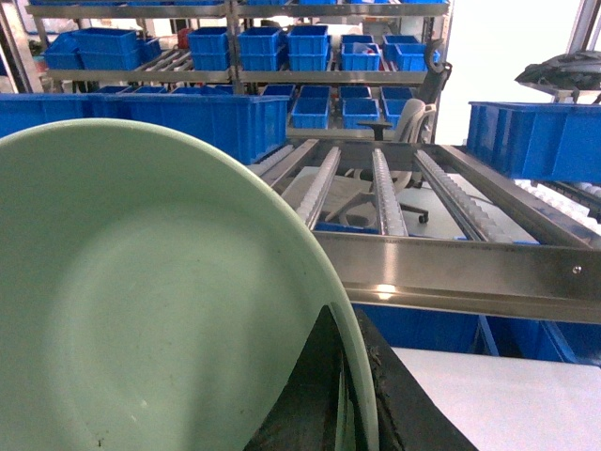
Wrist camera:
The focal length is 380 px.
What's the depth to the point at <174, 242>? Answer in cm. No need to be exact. Approximately 12 centimeters.
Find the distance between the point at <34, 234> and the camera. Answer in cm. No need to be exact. Approximately 11 centimeters.
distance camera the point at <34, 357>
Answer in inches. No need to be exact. Approximately 5 inches.
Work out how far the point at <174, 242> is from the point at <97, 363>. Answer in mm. Approximately 49 millimeters.
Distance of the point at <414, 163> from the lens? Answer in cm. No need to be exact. Approximately 119 centimeters.
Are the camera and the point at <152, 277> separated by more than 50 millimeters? Yes.
